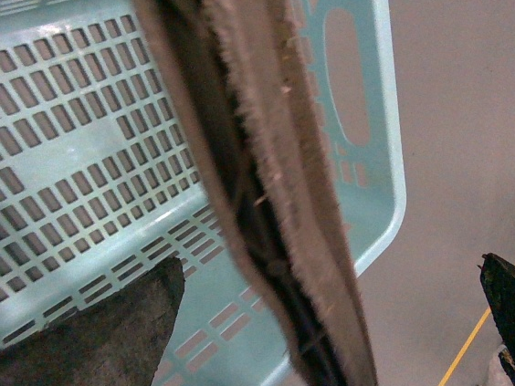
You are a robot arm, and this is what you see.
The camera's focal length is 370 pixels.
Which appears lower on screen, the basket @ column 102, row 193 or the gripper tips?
In the image, the gripper tips appear lower than the basket @ column 102, row 193.

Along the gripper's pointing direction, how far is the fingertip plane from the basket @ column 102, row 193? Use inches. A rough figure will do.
Around 8 in to go.

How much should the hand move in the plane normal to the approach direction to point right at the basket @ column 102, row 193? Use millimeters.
Go 176 mm to the left and 93 mm down.

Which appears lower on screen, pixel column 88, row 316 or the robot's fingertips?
In the photo, pixel column 88, row 316 appears lower than the robot's fingertips.

